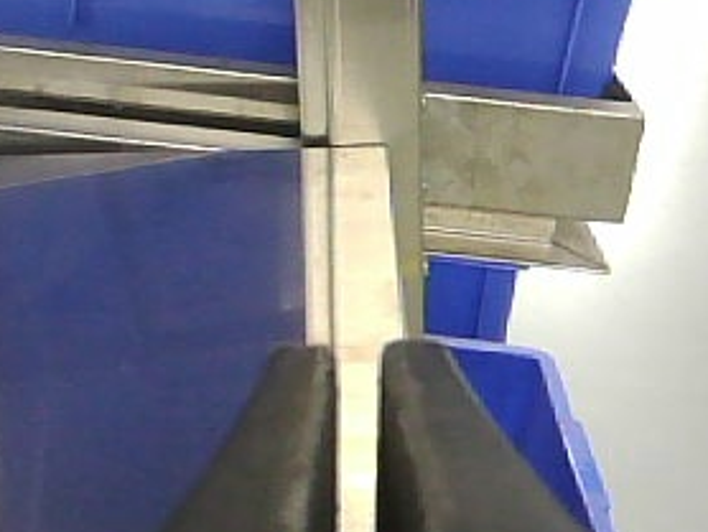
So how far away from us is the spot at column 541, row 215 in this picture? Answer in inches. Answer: Approx. 28.6 inches
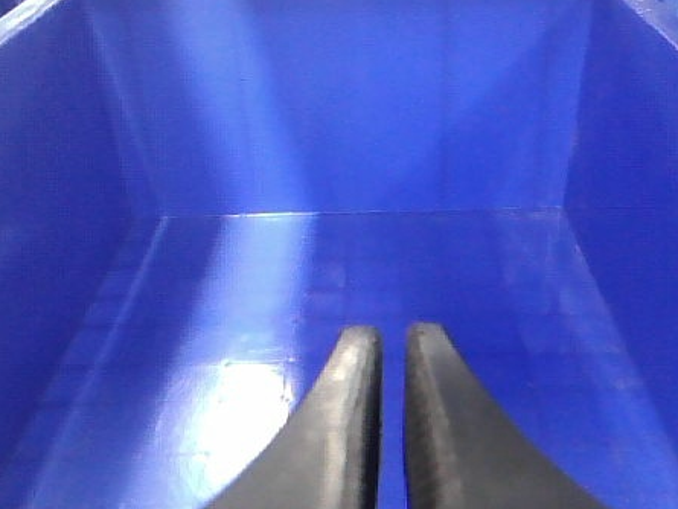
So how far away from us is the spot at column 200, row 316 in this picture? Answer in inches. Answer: Approx. 18.0 inches
